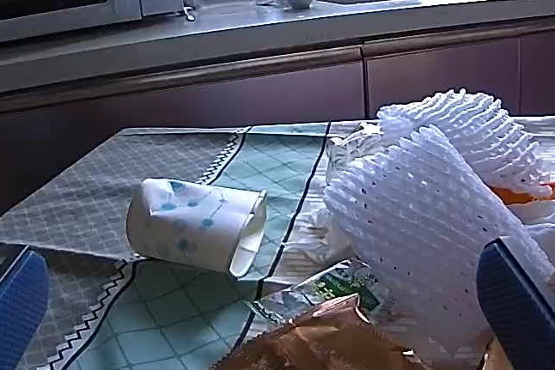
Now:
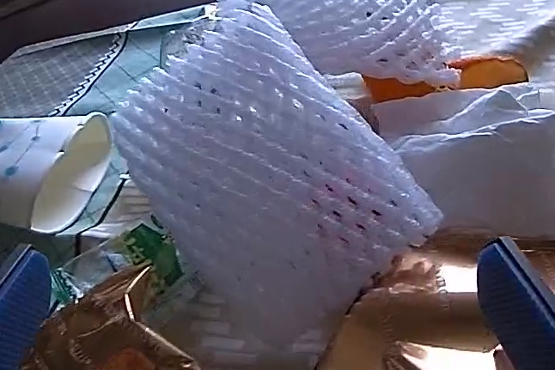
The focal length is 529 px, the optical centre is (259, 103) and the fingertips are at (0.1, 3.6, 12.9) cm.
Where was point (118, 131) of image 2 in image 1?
[333, 198]
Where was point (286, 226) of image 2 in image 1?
[464, 267]
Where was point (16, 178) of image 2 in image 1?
[214, 229]
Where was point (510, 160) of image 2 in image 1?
out of view
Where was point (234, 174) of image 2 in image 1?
[429, 232]
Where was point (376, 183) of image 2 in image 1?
[519, 245]
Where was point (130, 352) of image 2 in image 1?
[365, 344]
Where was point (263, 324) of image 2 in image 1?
[444, 334]
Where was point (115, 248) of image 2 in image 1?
[303, 290]
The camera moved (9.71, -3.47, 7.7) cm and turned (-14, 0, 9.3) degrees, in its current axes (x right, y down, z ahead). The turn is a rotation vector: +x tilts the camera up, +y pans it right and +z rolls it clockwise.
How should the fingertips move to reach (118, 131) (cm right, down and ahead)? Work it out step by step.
Match in image 1: (333, 198)
Lens distortion: small
Without the rotation = (333, 198) rotated by (14, 0, -9.3) degrees = (336, 55)
Disparity in x = 336 - 118 = 218 px
Pixels from centre = 336 - 259 = 77 px
Depth = (focal length * move right - pixels from centre * move ahead) / disparity = (529 * 9.71 - 77 * 7.7) / 218 = (5136.59 - 592.9) / 218 = 4543.69 / 218 = 20.8 cm
Right of the camera: about -5.7 cm
Down from the camera: about 1.2 cm
From the fingertips = (right, down, depth) - fingertips = (-5.7, 1.2, 20.8) - (0.1, 3.6, 12.9) = (-5.8, -2.4, 7.9) cm
Would closing now pinch that exact spot? no
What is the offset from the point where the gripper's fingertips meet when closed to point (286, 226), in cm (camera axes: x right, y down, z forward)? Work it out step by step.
Match in image 1: (464, 267)
Lens distortion: too large to triangulate
Depth: about 16.5 cm
Right of the camera = (x - centre x) * depth / focal length = (286 - 259) * 16.5 / 529 = 0.8 cm
Down from the camera = (y - centre y) * depth / focal length = (226 - 103) * 16.5 / 529 = 3.8 cm
From the fingertips = (right, down, depth) - fingertips = (0.8, 3.8, 16.5) - (0.1, 3.6, 12.9) = (0.7, 0.2, 3.6) cm
Would closing now pinch that exact spot? no
